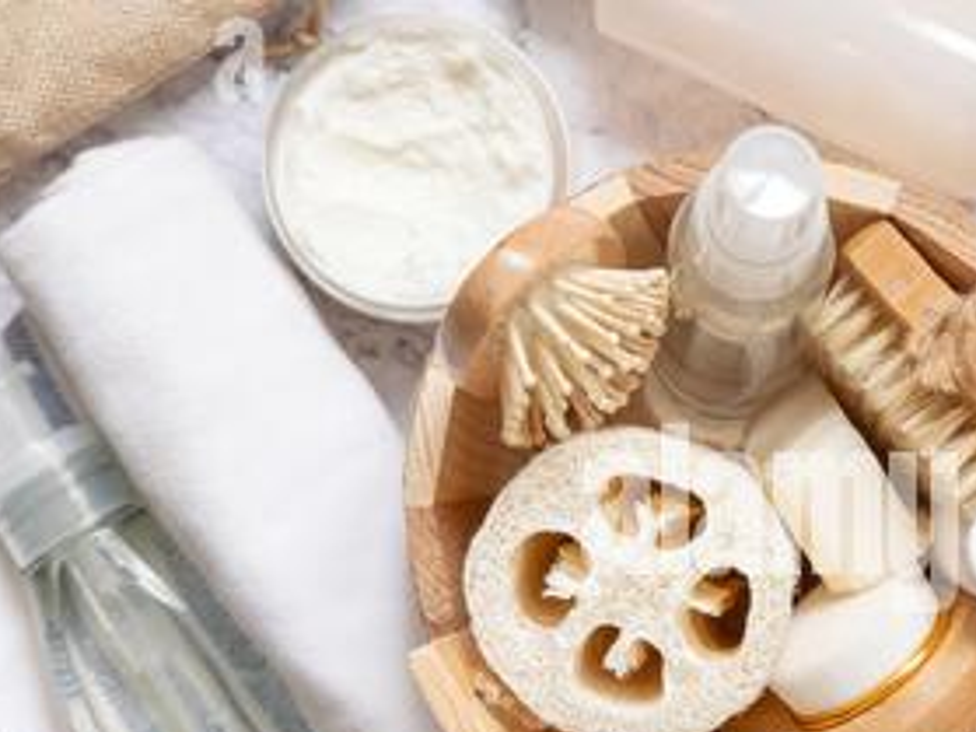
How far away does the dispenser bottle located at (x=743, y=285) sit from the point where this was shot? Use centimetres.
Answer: 80.8
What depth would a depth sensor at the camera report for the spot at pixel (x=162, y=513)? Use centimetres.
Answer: 90.0
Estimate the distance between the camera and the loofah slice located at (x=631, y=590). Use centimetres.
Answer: 80.1
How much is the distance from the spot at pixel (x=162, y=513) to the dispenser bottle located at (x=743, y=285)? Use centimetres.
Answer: 20.2
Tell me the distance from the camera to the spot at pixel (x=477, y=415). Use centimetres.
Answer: 83.8
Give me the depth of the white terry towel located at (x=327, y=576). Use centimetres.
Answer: 89.8
